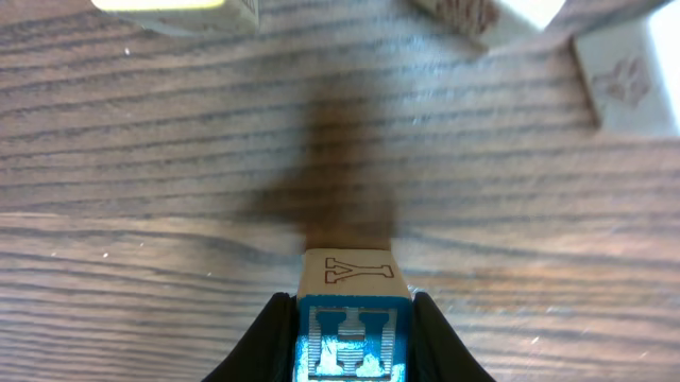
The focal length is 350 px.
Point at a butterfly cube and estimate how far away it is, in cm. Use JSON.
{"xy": [629, 57], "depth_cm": 8.4}
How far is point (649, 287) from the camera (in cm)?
12.2
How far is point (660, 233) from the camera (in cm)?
11.7
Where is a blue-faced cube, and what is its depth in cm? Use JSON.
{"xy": [353, 293], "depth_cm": 8.2}
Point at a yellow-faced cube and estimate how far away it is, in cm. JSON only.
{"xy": [177, 17], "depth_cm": 8.6}
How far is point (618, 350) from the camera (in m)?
0.128
